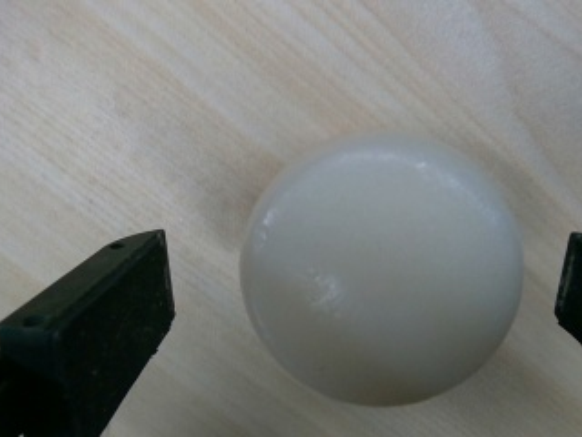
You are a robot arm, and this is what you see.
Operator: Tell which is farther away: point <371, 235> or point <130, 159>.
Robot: point <130, 159>
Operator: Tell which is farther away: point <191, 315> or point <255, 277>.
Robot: point <191, 315>
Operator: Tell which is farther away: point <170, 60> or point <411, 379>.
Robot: point <170, 60>
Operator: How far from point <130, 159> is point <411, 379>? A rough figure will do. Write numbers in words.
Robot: ten centimetres
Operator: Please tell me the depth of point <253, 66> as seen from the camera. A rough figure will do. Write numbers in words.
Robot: eleven centimetres
